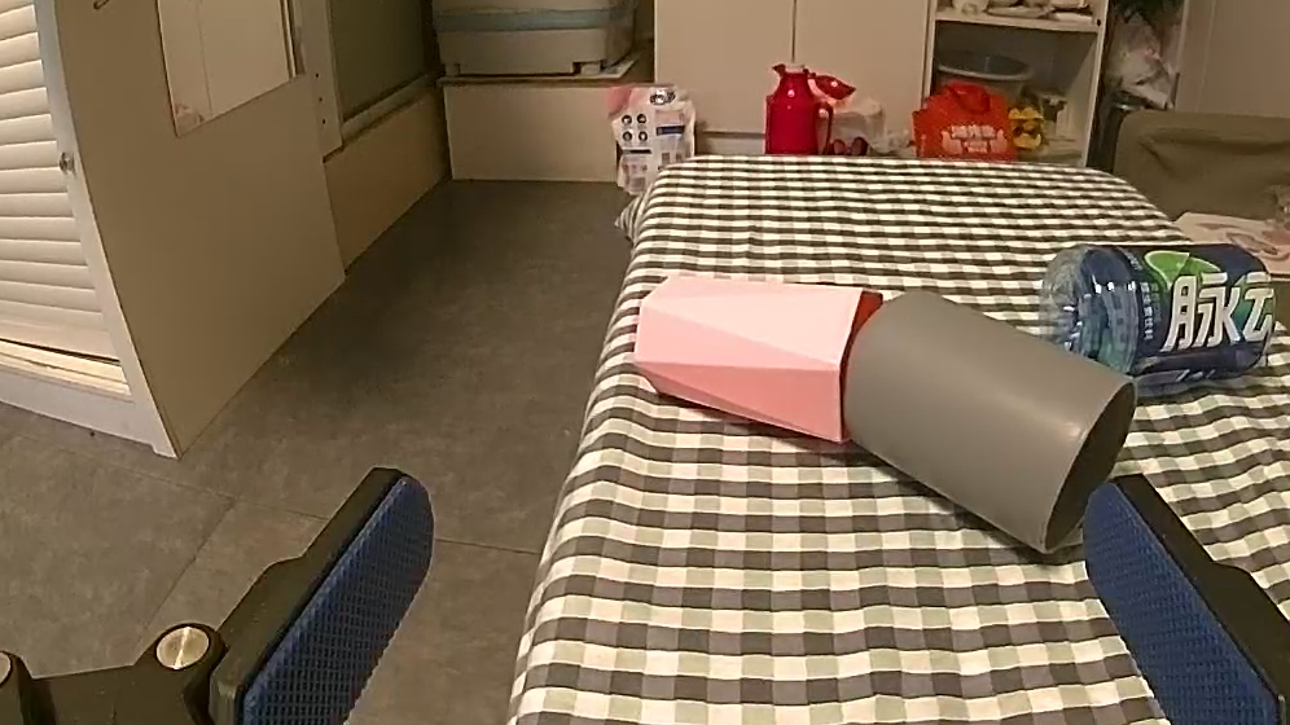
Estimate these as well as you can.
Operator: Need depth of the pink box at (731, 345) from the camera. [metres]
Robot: 0.316 m
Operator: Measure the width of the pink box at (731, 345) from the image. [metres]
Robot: 0.055 m
